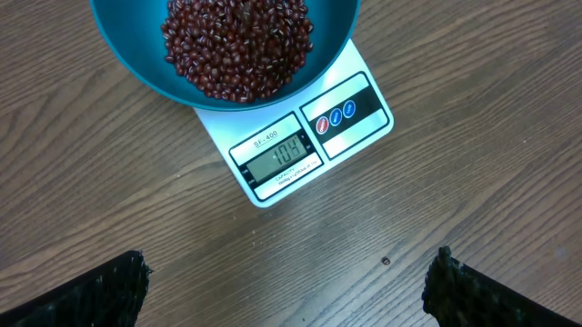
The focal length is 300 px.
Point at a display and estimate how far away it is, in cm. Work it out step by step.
Position in the image: (287, 151)
Opposite edges: (251, 173), (301, 143)
Span in the image = √((301 − 251)² + (173 − 143)²) = 58 px
Actual span ≈ 5.2 cm
Depth = focal length × actual span / span in the image = 300 × 5.2 / 58 = 26.9 cm
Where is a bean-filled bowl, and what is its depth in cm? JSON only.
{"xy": [229, 54], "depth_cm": 22.3}
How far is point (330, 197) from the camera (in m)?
0.285
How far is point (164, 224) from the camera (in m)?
0.274
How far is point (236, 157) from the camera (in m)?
0.259
